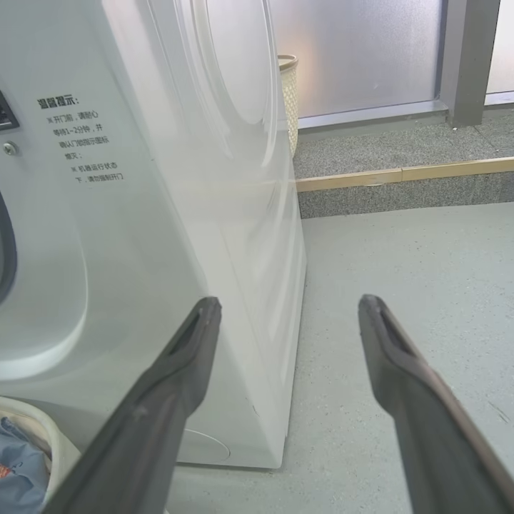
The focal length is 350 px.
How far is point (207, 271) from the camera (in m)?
0.248
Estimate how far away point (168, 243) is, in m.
0.220
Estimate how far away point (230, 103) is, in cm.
31.4
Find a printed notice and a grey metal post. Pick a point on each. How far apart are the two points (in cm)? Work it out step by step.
Printed notice: at (81, 140), depth ~ 18.4 cm
Grey metal post: at (467, 57), depth ~ 88.4 cm
Offset across the image ~ 72.5 cm
Depth offset = 88.4 - 18.4 = 70.0 cm
Distance = sqrt(offset across the image**2 + depth offset**2) = sqrt(72.5**2 + 70.0**2) = 100.8 cm
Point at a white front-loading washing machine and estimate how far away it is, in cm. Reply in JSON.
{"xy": [178, 215], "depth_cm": 21.2}
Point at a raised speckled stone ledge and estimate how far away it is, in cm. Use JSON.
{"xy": [476, 193], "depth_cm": 86.9}
